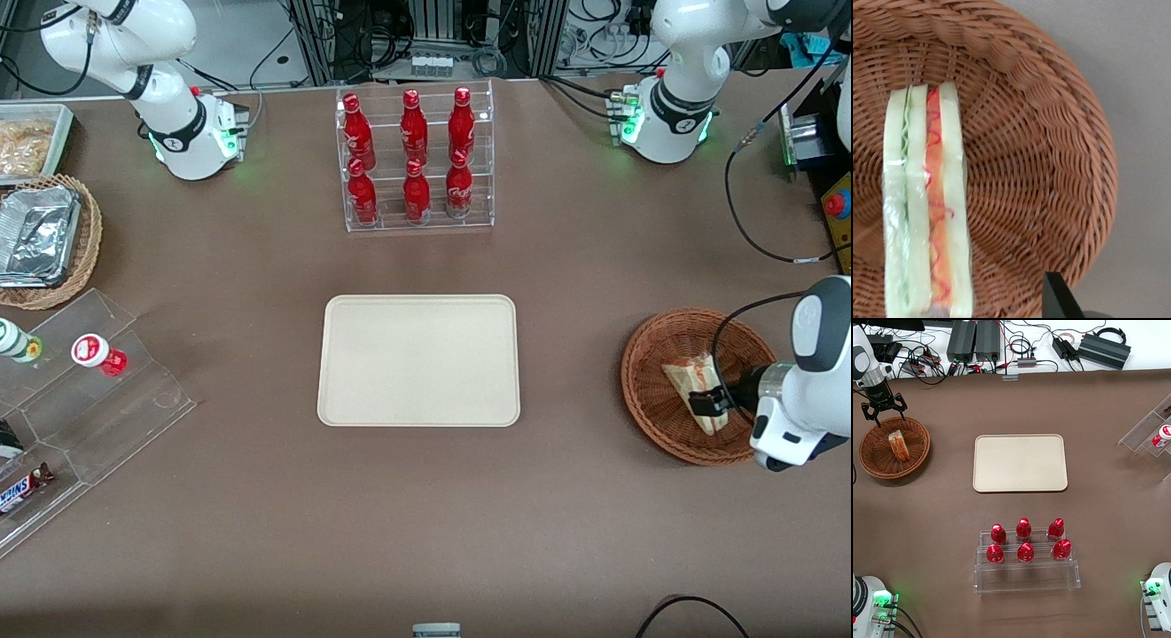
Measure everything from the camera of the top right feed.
Query: What's the distance from my viewpoint to the basket @ (1038, 135)?
Result: Roughly 26.6 centimetres.
Query: What's the distance from my viewpoint to the sandwich @ (927, 215)?
Result: Roughly 19.9 centimetres.
Query: What's the distance from my viewpoint to the spot at pixel (923, 290)?
Result: Roughly 18.6 centimetres.
Query: What's the distance from my viewpoint to the spot at pixel (1060, 222)?
Result: Roughly 28.0 centimetres.
